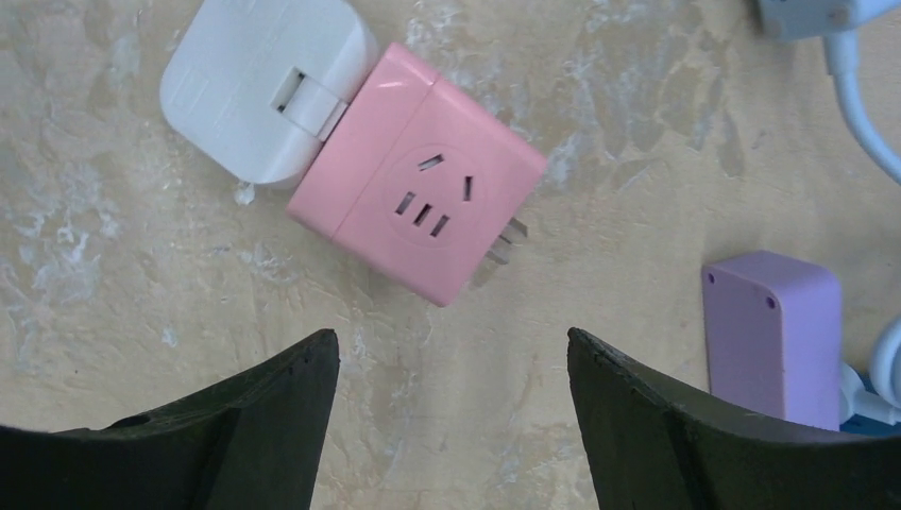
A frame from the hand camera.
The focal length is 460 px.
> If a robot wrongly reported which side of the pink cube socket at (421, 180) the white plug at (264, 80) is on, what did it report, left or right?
right
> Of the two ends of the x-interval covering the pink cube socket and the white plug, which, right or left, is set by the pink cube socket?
right
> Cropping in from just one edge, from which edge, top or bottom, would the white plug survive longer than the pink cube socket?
bottom
